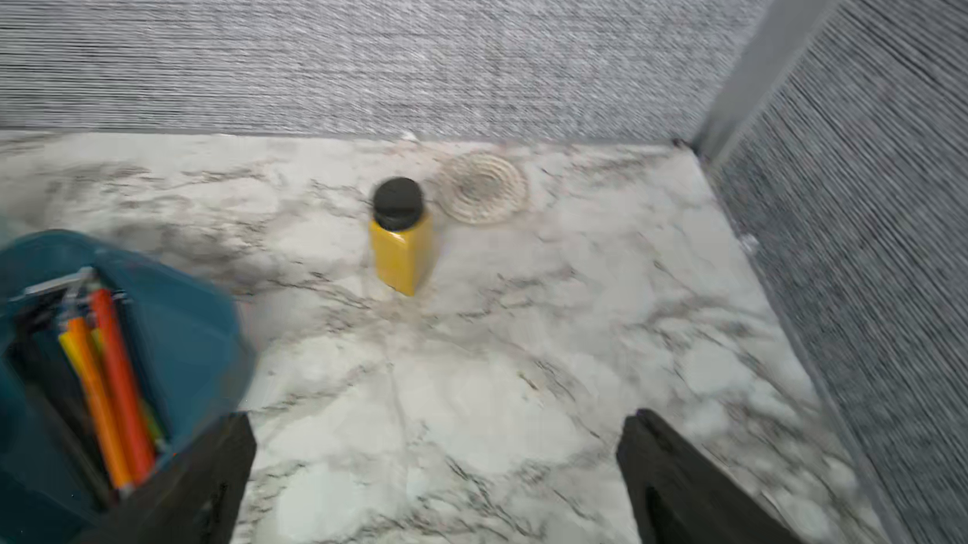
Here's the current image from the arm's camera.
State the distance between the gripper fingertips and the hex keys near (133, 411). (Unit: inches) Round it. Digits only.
13
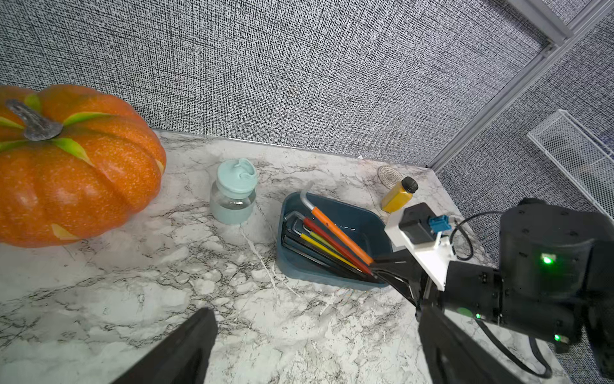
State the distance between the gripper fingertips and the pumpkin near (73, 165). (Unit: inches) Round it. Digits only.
13
